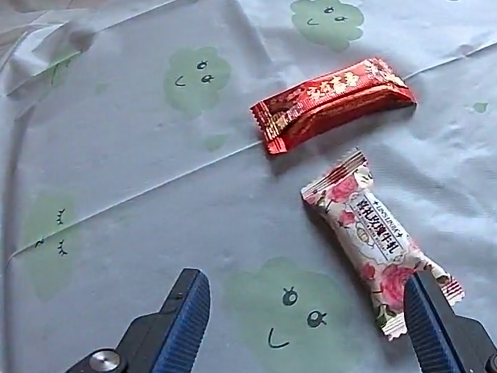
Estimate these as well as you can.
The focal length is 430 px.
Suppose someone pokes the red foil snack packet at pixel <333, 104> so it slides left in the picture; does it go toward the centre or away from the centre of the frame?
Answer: Toward the centre.
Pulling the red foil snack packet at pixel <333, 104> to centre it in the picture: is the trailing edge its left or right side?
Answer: Right.
